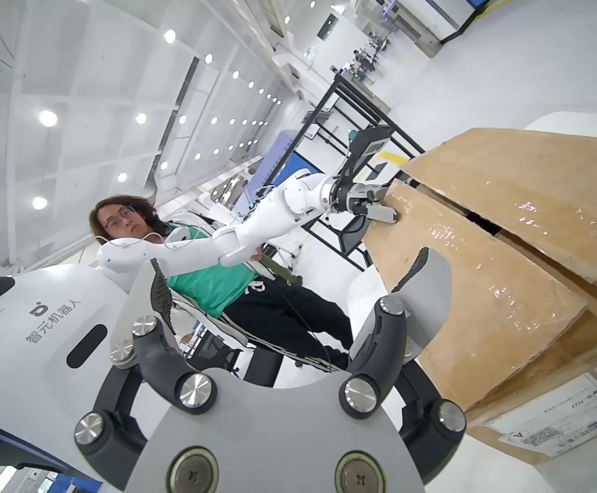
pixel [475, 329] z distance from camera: 0.5 ft
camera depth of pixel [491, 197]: 0.7 ft
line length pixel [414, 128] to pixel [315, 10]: 12.0 ft
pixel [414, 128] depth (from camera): 8.0 ft
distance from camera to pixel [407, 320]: 0.3 ft
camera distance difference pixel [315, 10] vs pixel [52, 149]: 4.6 ft
